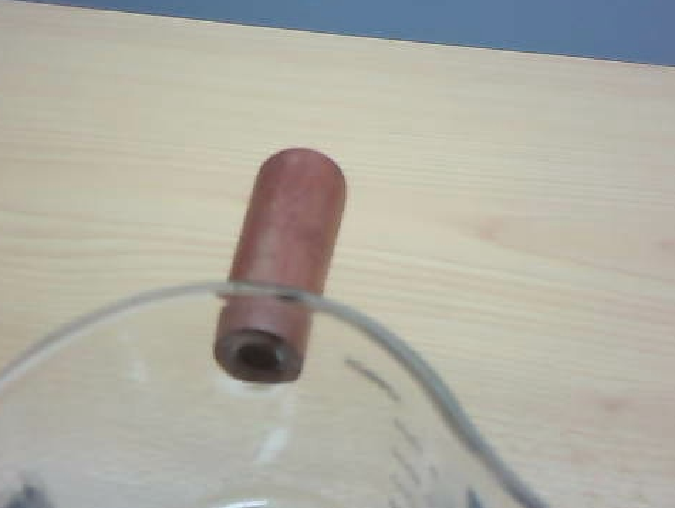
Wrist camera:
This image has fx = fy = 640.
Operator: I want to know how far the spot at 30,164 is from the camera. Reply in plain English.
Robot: About 10.3 inches from the camera.
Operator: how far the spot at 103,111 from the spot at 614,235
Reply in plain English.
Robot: About 9.2 inches.
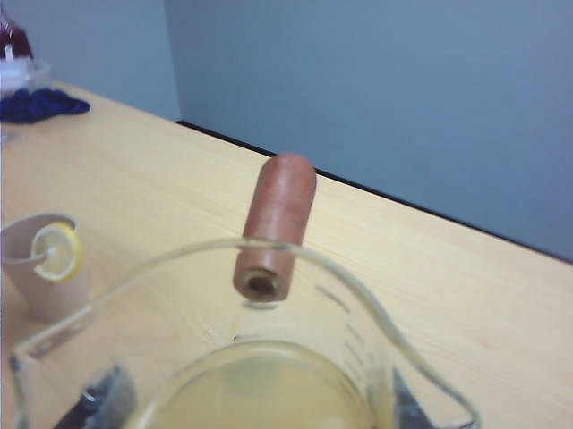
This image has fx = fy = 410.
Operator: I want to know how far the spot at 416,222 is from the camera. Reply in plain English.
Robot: About 22.9 inches from the camera.
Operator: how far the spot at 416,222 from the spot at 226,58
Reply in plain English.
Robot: About 74.6 inches.
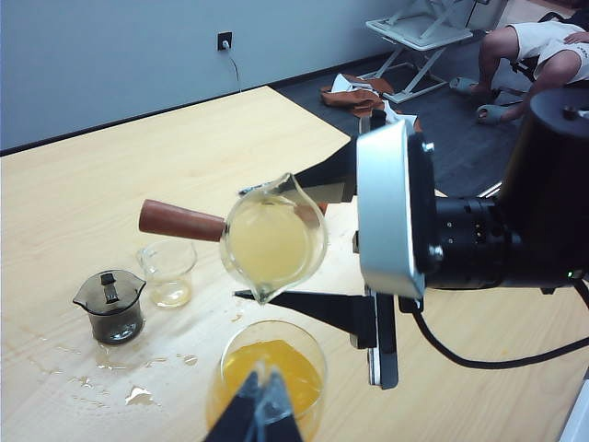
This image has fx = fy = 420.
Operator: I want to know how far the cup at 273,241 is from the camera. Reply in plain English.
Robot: About 9.5 inches from the camera.
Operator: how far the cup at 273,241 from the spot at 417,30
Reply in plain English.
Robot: About 127.2 inches.
